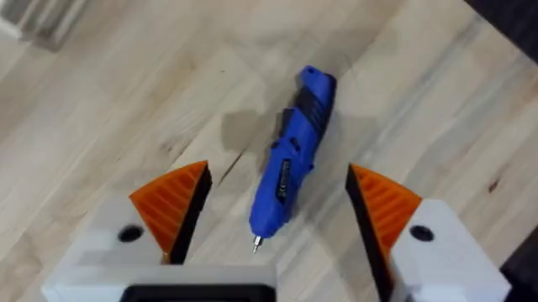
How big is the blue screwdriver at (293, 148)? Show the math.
Actual size ≈ 20.6 cm
Edges: (264, 238), (320, 71)
Size in the image = √((320 - 264)² + (238 - 71)²) = 176 px
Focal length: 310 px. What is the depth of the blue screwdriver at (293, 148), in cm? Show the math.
Depth = focal length · actual size / size in the image = 310 · 20.6 / 176 = 36.3 cm
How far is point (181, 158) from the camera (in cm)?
39.3
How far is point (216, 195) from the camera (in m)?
0.396
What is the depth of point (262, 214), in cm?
35.0
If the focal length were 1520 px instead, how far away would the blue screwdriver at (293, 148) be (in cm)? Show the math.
Depth = focal length · actual size / size in the image = 1520 · 20.6 / 176 = 177.9 cm
